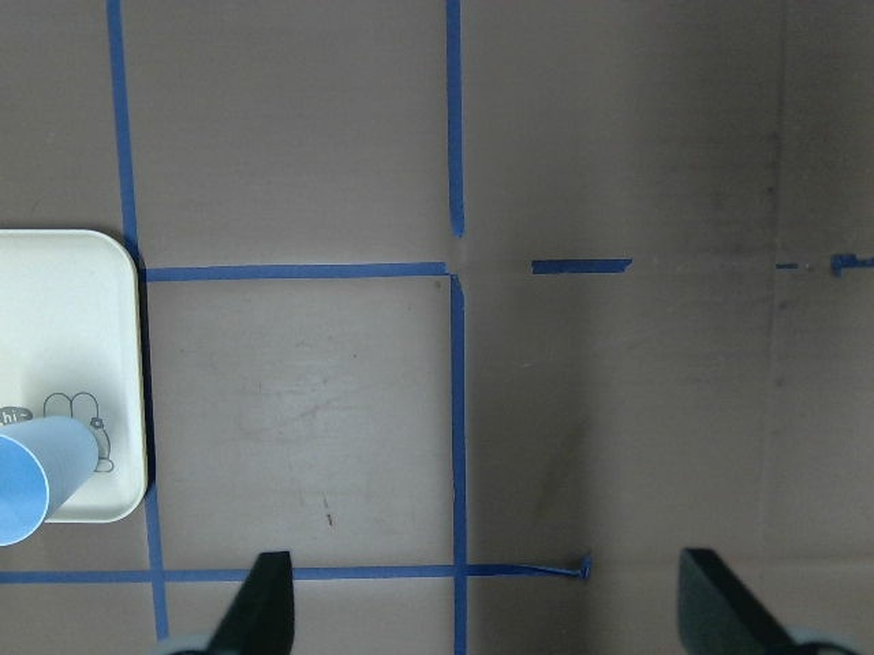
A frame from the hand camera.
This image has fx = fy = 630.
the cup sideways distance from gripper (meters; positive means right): -0.273
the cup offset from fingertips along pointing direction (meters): 0.254
